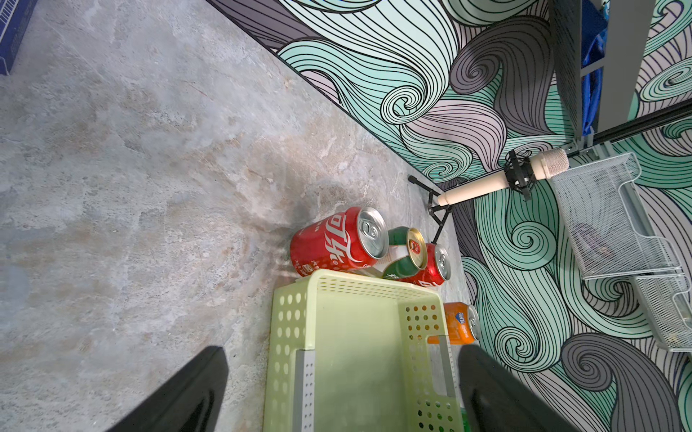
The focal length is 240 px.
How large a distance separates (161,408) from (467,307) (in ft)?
1.44

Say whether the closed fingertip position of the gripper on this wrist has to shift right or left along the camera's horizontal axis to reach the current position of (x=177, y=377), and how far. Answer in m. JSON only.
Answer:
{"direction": "left", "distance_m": 0.054}

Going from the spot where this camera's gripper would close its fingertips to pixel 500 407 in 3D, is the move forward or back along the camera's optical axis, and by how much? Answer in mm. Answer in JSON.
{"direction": "back", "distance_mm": 26}

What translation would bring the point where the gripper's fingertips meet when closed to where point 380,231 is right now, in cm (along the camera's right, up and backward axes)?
(4.3, 3.8, -17.5)

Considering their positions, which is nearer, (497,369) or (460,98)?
(497,369)

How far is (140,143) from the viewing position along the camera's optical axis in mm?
223

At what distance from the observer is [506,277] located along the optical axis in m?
0.77

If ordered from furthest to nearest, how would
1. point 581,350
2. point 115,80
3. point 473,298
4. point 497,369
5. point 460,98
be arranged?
point 473,298
point 581,350
point 460,98
point 115,80
point 497,369

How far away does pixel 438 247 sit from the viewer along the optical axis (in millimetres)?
385

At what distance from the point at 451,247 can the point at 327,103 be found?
0.56m

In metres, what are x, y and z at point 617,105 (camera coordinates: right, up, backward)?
(0.417, 0.164, -0.366)

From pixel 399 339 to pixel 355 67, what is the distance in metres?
0.48

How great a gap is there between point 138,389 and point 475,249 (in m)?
0.91

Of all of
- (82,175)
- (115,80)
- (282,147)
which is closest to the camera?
(82,175)

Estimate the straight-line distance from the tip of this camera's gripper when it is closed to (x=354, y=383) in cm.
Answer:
28.2

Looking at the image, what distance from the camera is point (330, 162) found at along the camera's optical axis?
0.43m

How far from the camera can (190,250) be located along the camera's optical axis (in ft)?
0.76

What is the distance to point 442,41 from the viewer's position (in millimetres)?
437

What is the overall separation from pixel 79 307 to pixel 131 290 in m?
0.03

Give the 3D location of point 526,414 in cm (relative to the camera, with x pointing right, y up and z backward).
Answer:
(4.6, -4.5, -6.0)

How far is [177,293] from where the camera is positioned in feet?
0.70

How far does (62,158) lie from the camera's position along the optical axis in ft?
0.60

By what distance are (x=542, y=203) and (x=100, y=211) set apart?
981 millimetres

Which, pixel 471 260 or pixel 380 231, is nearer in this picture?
pixel 380 231

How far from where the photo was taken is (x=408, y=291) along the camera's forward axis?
372 millimetres

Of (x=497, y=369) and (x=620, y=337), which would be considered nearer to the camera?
(x=497, y=369)

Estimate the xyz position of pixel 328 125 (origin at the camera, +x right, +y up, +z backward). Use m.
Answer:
(-0.025, 0.165, -0.448)
